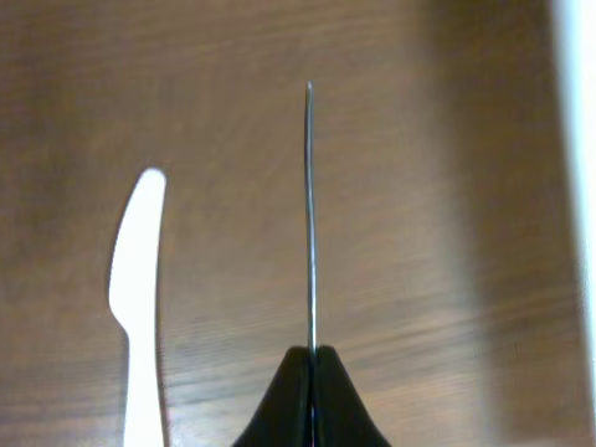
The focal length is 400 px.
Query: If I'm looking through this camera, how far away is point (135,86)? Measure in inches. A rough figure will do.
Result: Maybe 7 in.
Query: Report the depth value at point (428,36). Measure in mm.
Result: It's about 177 mm away.
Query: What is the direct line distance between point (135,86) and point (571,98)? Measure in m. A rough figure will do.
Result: That's roughly 0.20 m.
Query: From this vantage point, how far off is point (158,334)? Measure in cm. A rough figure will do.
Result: It's 21 cm away.
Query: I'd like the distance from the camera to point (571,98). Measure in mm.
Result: Roughly 178 mm.
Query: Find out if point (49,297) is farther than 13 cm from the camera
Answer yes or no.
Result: Yes
